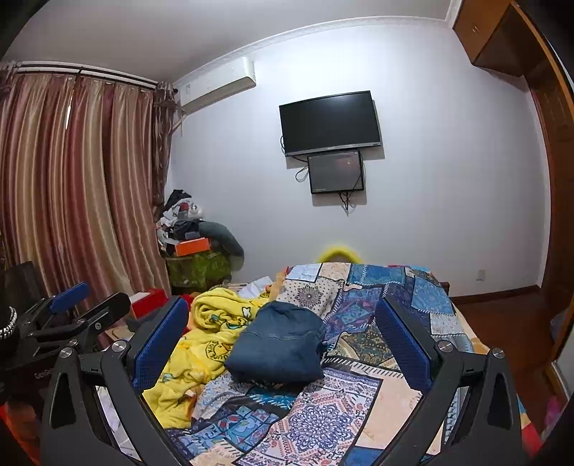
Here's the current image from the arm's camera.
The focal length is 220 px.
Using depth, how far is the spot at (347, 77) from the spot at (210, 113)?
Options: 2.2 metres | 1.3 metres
1.3 metres
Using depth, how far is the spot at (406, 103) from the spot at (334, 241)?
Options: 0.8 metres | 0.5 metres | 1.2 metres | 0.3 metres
1.2 metres
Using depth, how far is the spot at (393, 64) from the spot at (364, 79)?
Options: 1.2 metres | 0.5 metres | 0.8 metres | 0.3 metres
0.3 metres
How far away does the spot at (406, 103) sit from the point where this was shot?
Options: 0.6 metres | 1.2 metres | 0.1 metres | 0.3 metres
1.2 metres
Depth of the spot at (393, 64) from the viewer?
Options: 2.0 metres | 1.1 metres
1.1 metres
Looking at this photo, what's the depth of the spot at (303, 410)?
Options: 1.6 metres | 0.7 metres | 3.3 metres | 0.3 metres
0.3 metres
